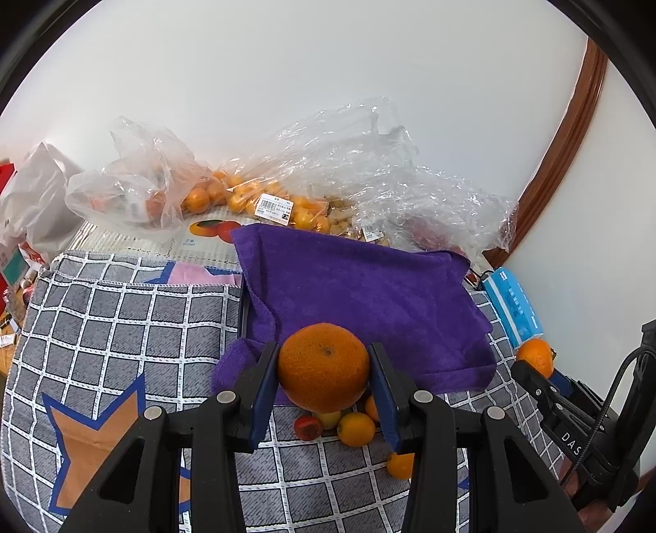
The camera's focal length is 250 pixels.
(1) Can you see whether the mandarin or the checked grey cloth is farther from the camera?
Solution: The checked grey cloth is the more distant one.
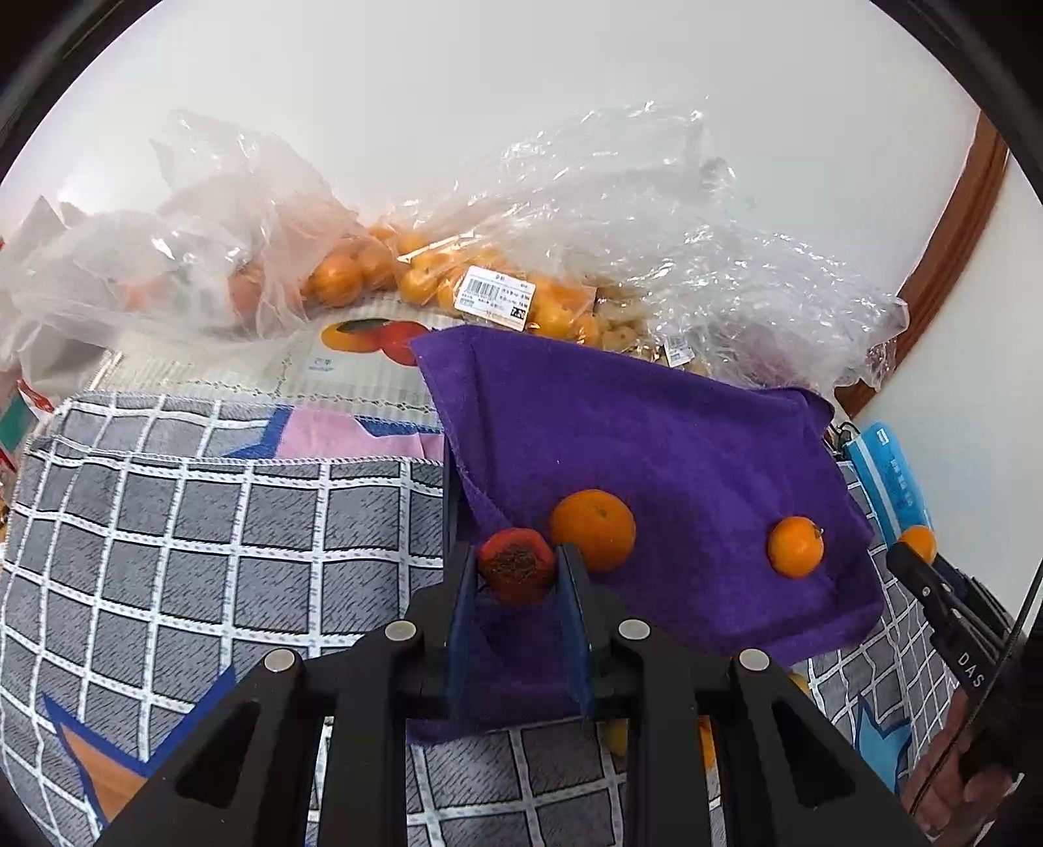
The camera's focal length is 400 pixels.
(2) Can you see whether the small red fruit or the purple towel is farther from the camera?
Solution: The purple towel is the more distant one.
